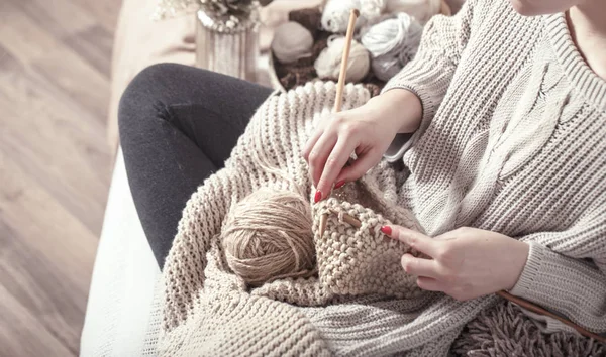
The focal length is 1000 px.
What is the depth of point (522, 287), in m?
1.04
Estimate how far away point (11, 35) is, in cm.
199.7
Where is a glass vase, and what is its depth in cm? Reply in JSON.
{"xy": [228, 43], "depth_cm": 157.9}
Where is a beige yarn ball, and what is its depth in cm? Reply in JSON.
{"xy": [270, 237], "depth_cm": 109.6}
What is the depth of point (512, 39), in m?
1.10
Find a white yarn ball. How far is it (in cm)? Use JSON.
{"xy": [392, 43], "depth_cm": 160.3}
